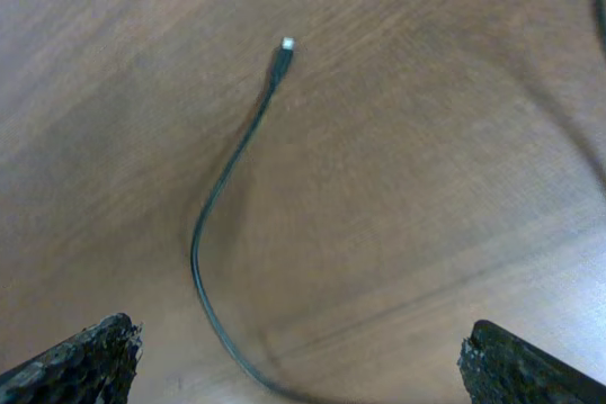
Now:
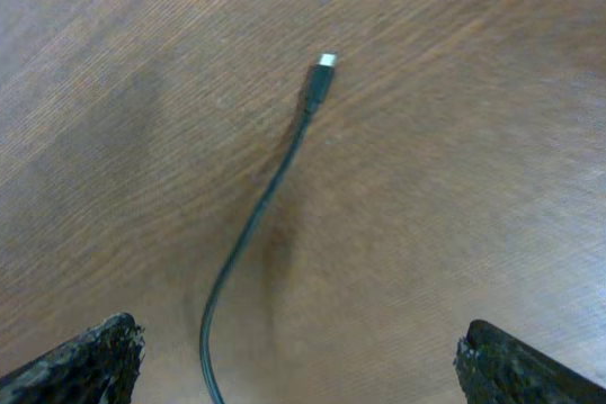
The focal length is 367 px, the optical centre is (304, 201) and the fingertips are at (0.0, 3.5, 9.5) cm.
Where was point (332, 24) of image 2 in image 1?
[290, 15]
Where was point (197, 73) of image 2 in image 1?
[188, 54]
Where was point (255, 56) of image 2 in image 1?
[232, 41]
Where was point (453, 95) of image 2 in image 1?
[381, 70]
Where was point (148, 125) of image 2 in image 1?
[149, 95]
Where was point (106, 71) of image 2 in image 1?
[114, 52]
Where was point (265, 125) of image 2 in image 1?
[241, 94]
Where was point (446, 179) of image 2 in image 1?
[376, 134]
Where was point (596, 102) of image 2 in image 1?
[479, 75]
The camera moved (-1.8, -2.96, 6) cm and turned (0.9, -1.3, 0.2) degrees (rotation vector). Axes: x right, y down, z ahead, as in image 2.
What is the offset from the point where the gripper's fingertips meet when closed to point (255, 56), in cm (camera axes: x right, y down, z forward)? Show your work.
Same point in image 1: (232, 41)
Lens distortion: small
Corrected for the turn = (232, 41) rotated by (-0.9, 1.3, -0.2) degrees = (241, 49)
Disparity in x = 241 - 255 = -14 px
Pixels from centre = 241 - 304 = -63 px
Depth = (focal length · move right - pixels from centre · move ahead) / disparity = (367 · (-1.8) - (-63) · 6) / (-14) = (-660.6 - (-378)) / (-14) = -282.6 / (-14) = 20.2 cm
Right of the camera = (x - centre x) · depth / focal length = (255 - 304) · 20.2 / 367 = -2.7 cm
Down from the camera = (y - centre y) · depth / focal length = (56 - 201) · 20.2 / 367 = -8.0 cm
Offset = (right, down, depth) - fingertips = (-2.7, -8.0, 20.2) - (0.0, 3.5, 9.5) = (-2.7, -11.5, 10.7) cm
Would closing now pinch that exact spot? no
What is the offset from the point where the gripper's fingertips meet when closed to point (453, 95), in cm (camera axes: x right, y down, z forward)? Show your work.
Same point in image 1: (381, 70)
Lens distortion: small
Corrected for the turn = (381, 70) rotated by (-0.9, 1.3, -0.2) degrees = (389, 76)
Disparity in x = 389 - 453 = -64 px
Pixels from centre = 389 - 304 = 85 px
Depth = (focal length · move right - pixels from centre · move ahead) / disparity = (367 · (-1.8) - 85 · 6) / (-64) = (-660.6 - 510) / (-64) = -1170.6 / (-64) = 18.3 cm
Right of the camera = (x - centre x) · depth / focal length = (453 - 304) · 18.3 / 367 = 7.4 cm
Down from the camera = (y - centre y) · depth / focal length = (95 - 201) · 18.3 / 367 = -5.3 cm
Offset = (right, down, depth) - fingertips = (7.4, -5.3, 18.3) - (0.0, 3.5, 9.5) = (7.4, -8.8, 8.8) cm
Would closing now pinch that exact spot? no
